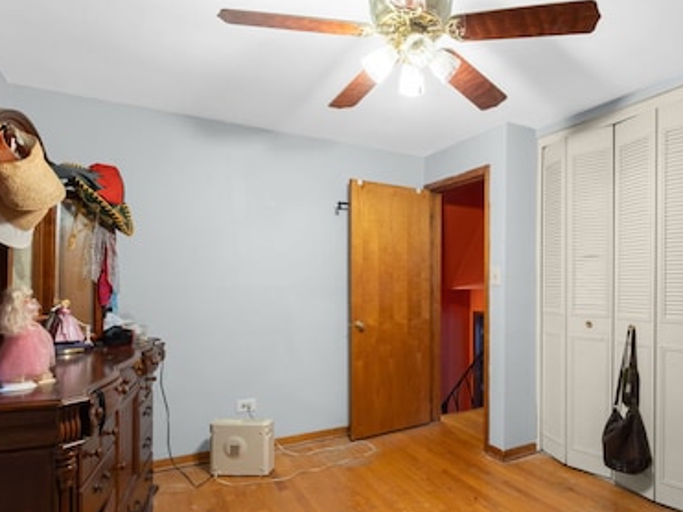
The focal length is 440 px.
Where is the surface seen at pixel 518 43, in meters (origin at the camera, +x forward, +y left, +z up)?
(1.98, -0.85, 0.99)

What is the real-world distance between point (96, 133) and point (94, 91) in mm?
245

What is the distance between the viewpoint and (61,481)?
1273 millimetres

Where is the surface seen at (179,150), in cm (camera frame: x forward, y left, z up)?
(322, 101, 69)

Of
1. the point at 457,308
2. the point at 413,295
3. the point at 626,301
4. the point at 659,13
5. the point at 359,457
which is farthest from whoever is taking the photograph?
the point at 457,308

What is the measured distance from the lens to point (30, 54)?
258 cm

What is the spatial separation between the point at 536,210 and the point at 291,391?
2.30 meters

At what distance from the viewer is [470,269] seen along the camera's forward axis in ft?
17.3

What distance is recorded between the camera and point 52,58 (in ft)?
8.53

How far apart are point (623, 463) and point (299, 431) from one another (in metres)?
2.26

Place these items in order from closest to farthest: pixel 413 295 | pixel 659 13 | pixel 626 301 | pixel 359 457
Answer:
pixel 659 13
pixel 626 301
pixel 359 457
pixel 413 295

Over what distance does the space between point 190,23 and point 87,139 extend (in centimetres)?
130

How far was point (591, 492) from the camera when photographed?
2277 millimetres

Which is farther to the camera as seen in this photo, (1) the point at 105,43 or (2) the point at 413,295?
(2) the point at 413,295

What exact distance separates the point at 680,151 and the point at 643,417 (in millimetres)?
1510

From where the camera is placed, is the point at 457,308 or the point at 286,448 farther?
the point at 457,308

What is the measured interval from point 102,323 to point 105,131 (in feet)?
4.08

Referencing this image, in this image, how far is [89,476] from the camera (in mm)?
1461

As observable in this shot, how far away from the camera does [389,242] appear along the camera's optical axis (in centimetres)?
363

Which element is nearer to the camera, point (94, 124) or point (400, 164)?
point (94, 124)

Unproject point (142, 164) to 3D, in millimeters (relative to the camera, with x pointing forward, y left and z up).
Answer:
(3139, 1206, 564)

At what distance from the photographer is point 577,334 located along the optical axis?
2.66 m

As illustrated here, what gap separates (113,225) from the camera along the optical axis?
105 inches
